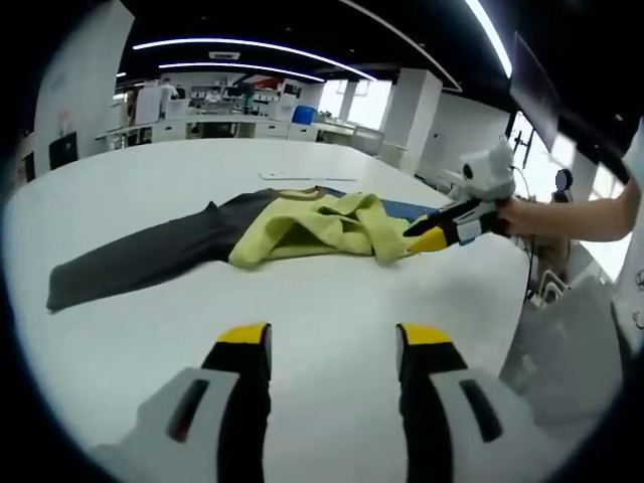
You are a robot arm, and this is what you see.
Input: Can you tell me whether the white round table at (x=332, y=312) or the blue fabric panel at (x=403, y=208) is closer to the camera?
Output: the white round table
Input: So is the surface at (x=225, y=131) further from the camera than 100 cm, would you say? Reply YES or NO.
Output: YES
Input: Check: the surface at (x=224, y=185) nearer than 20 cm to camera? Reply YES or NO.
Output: NO
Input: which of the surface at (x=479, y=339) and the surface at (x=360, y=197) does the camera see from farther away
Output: the surface at (x=360, y=197)
